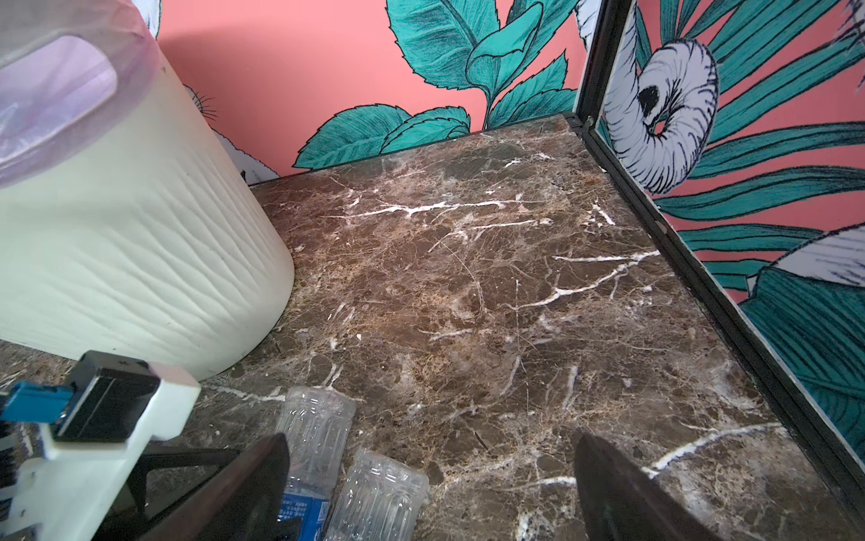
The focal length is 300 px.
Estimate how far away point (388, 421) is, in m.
0.297
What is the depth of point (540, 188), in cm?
43.5
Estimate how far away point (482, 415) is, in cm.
28.7
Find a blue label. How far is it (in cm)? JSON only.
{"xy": [307, 508], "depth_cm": 22.4}
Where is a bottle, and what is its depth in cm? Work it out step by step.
Position in the image: (383, 494)
Edges: (340, 493), (416, 520)
Apparent size = √((416 − 340)² + (520 − 493)²) = 81 px
Actual size ≈ 5.7 cm
Depth = focal length × actual size / apparent size = 300 × 5.7 / 81 = 21.1 cm
